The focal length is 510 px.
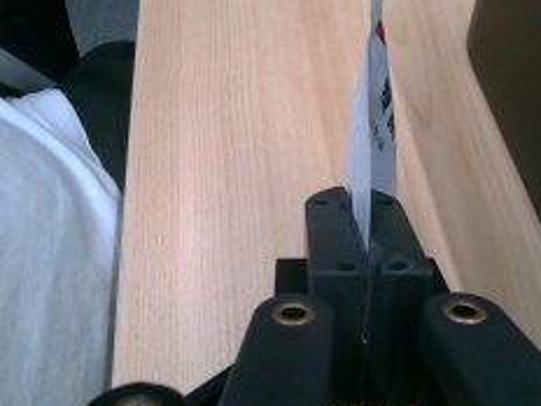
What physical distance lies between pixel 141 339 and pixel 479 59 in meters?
0.172

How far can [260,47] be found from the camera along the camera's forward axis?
24.0 cm

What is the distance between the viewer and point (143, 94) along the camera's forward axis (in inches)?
9.23

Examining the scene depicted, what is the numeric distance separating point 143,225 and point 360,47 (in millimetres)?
126

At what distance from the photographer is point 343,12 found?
24.6 centimetres

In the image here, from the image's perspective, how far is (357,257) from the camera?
0.083 metres

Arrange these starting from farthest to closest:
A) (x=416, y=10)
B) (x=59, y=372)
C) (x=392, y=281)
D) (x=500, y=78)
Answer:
(x=416, y=10) > (x=500, y=78) > (x=59, y=372) > (x=392, y=281)

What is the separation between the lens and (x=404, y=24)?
23.7cm

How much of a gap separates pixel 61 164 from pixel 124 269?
6.0 centimetres

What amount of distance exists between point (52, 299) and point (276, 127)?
10.7 centimetres

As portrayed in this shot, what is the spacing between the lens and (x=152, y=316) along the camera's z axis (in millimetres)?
179

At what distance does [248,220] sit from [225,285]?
27mm

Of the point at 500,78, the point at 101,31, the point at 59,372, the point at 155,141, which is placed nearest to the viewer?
the point at 59,372

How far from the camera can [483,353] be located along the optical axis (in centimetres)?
6.1

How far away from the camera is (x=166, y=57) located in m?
0.245

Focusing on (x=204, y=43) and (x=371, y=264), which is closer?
(x=371, y=264)

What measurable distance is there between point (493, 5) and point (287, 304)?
6.50 inches

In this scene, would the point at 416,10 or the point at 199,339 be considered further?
the point at 416,10

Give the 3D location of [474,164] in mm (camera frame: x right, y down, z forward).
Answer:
(80, -15, 193)

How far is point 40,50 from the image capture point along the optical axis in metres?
0.437

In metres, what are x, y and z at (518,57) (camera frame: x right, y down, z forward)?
(0.088, -0.052, 0.172)

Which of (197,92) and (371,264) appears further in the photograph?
(197,92)

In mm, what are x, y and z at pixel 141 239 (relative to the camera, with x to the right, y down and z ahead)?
(-48, 14, 196)
